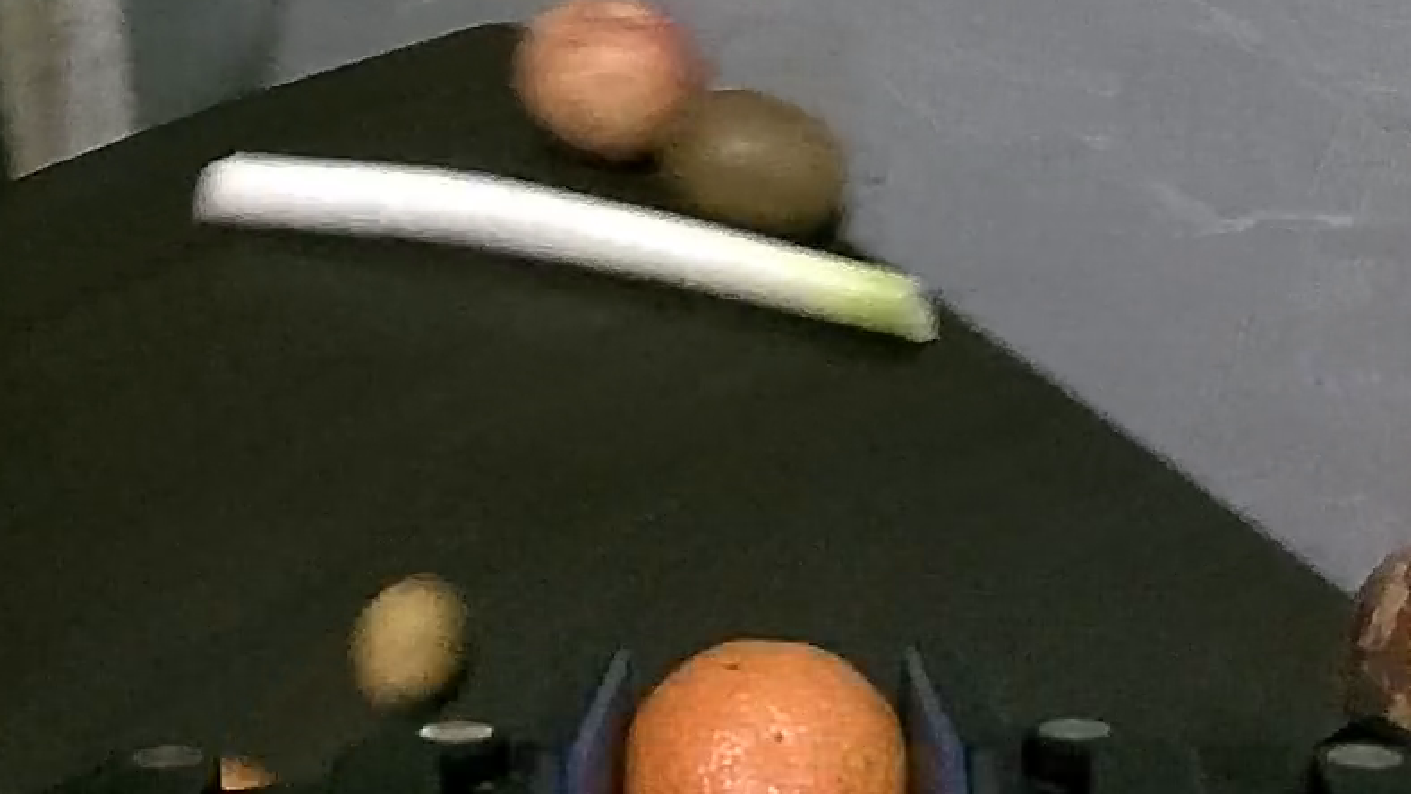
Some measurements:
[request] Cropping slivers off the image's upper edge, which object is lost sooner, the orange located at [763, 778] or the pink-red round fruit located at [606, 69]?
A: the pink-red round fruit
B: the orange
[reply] A
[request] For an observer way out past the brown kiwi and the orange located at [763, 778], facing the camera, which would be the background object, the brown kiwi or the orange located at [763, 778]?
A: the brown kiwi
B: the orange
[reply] B
